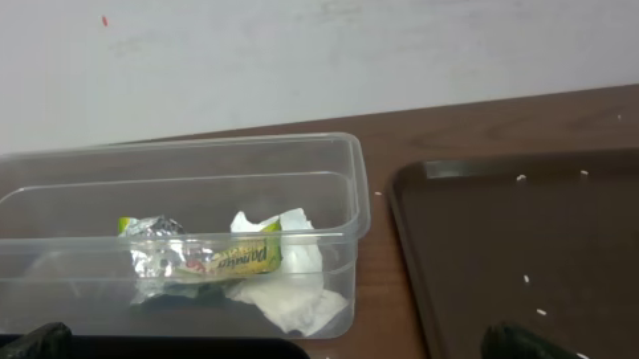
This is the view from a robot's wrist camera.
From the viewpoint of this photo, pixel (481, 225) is 38.7 centimeters away.
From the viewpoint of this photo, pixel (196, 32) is 54.4 centimeters away.
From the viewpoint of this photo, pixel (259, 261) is 25.1 centimeters away.
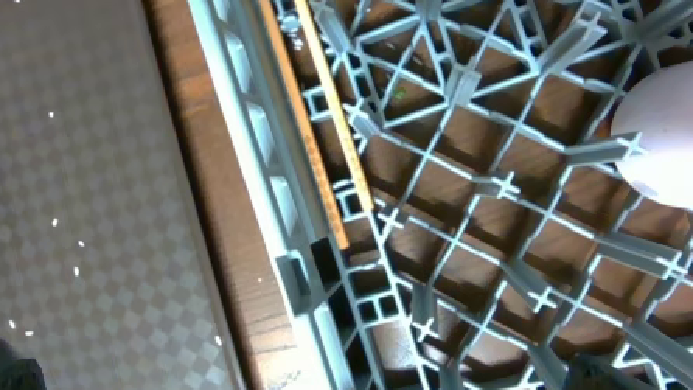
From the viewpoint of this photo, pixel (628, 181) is 28.3 centimeters away.
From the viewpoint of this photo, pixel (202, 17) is 24.0 centimeters away.
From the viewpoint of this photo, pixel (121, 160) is 35.2 centimeters away.
